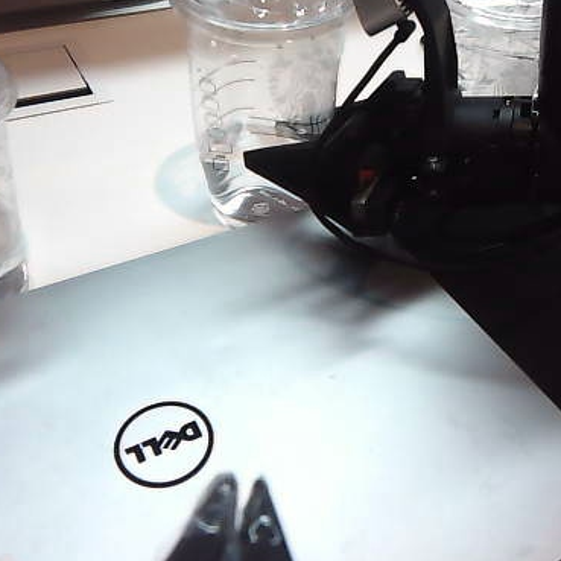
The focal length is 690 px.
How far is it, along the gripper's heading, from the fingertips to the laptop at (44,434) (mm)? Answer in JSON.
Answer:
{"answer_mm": 144}
